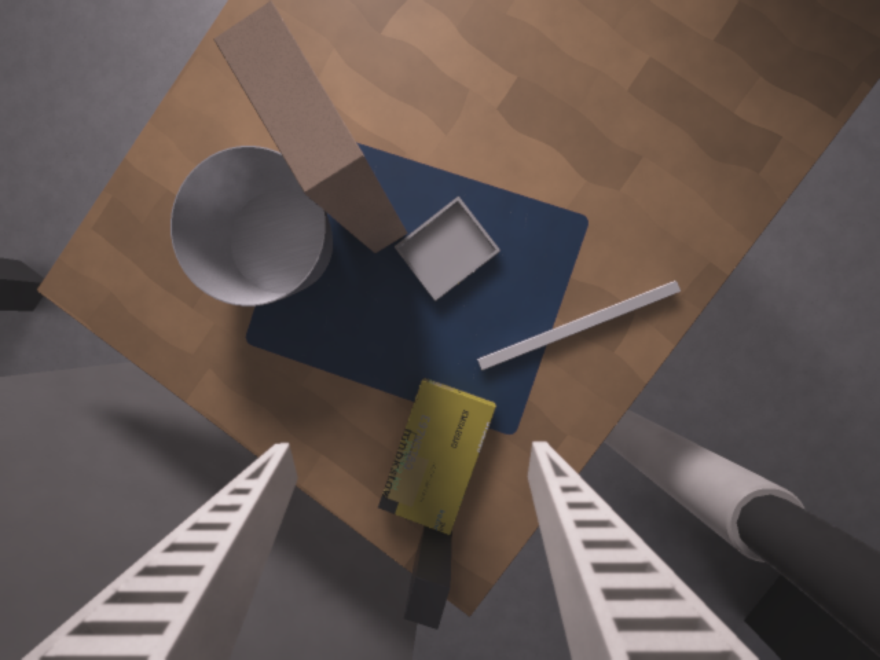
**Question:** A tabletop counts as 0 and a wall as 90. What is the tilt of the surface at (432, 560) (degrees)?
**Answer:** 90 deg.

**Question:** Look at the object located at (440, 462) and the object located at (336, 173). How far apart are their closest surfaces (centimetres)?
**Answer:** 17 cm.

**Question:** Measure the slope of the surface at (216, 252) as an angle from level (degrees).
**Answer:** 75 deg.

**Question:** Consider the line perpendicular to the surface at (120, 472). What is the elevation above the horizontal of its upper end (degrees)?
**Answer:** 0 deg.

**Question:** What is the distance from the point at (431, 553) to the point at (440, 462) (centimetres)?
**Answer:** 9 cm.

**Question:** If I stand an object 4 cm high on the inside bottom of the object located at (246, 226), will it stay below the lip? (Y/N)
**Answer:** Y.

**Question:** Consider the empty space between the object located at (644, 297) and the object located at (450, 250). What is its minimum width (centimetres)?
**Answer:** 9 cm.

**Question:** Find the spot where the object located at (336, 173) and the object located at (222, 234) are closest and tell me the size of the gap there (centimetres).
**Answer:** 1 cm.

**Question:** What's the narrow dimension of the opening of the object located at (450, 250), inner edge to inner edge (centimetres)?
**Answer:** 8 cm.

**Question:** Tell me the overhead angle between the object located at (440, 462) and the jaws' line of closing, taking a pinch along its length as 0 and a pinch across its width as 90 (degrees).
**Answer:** 70 deg.

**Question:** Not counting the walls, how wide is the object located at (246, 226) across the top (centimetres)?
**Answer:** 16 cm.

